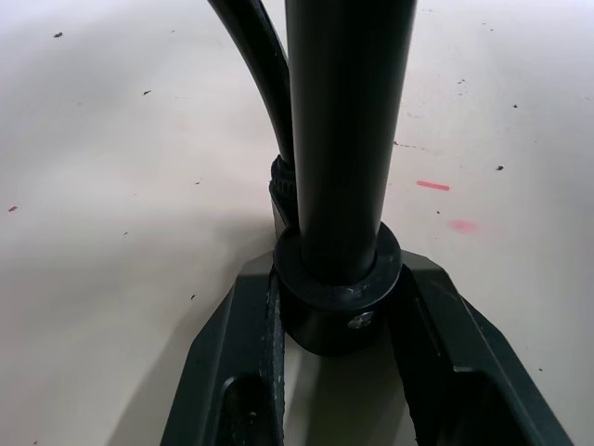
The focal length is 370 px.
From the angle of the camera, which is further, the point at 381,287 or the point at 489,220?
the point at 489,220

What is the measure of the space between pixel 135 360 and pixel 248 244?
0.142ft

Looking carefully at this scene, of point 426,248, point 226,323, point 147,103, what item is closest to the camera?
point 226,323

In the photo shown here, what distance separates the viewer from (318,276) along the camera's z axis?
73 millimetres

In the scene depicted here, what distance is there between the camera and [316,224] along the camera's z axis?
2.58 inches

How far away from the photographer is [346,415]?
0.268 feet

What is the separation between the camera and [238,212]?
0.120 meters

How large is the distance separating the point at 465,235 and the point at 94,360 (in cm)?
11.1

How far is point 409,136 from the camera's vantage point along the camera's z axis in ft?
0.481

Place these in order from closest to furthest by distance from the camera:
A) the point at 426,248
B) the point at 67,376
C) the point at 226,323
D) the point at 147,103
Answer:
the point at 226,323 < the point at 67,376 < the point at 426,248 < the point at 147,103

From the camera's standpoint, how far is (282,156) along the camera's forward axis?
8.2cm

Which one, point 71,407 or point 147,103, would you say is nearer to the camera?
point 71,407

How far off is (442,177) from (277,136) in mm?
78

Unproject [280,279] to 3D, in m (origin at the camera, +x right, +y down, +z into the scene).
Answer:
(-0.003, 0.012, 0.075)

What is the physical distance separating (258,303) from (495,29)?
22.6 cm

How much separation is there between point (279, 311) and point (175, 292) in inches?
1.44

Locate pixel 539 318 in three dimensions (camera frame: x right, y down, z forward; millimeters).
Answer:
(65, 25, 95)

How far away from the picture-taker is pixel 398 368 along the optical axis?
0.082m

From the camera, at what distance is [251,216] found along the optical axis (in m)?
0.118

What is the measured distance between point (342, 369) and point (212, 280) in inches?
1.70

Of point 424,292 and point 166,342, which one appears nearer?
point 424,292

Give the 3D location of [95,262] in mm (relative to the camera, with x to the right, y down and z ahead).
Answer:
(-60, 12, 109)

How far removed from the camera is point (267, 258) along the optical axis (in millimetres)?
84
